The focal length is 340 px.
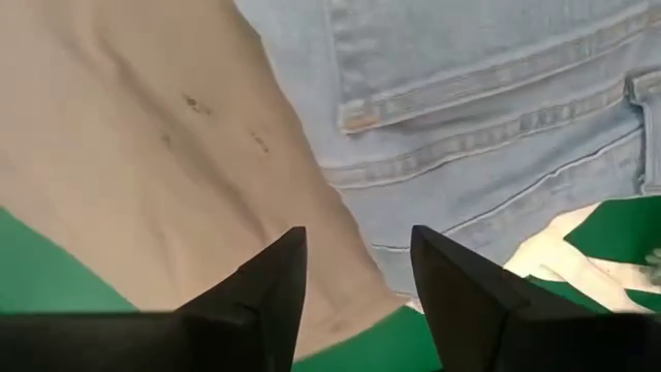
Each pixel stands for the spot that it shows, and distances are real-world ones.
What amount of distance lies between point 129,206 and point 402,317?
0.227 metres

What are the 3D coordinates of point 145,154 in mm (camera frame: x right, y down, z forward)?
(-114, -20, 205)

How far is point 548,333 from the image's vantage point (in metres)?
0.050

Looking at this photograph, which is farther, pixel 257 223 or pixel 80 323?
pixel 257 223

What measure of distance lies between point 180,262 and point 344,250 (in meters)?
0.117

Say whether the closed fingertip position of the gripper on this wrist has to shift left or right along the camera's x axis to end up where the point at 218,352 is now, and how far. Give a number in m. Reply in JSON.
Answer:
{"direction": "left", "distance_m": 0.025}

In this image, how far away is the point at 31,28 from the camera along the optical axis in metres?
0.175

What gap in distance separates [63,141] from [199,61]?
0.098 metres

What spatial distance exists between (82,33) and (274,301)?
19.5 centimetres

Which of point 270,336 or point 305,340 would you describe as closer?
point 270,336

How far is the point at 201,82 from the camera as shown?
0.190m

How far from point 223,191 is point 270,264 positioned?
6.01 inches

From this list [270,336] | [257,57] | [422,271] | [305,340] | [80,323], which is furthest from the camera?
[305,340]

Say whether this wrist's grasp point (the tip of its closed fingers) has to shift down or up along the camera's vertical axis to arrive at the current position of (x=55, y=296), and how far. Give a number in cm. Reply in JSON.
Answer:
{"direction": "down", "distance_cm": 6.1}

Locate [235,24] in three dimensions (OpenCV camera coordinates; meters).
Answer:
(-0.051, -0.088, 0.180)

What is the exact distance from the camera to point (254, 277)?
0.069 meters

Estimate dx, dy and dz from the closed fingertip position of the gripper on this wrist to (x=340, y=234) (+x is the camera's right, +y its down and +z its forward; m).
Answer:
(-0.003, 0.015, 0.131)

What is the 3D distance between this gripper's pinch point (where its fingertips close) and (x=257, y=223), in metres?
0.134

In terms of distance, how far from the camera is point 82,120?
195 mm

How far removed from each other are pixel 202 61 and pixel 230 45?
0.018 metres

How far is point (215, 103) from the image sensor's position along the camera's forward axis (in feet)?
0.638

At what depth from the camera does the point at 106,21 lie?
0.175 metres

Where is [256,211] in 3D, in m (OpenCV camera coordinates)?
(-0.049, 0.016, 0.225)

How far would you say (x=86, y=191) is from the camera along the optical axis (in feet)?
0.698

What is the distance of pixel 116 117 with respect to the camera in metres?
0.195

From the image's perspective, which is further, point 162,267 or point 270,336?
point 162,267

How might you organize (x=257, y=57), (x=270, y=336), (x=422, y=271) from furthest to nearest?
(x=257, y=57) > (x=422, y=271) > (x=270, y=336)
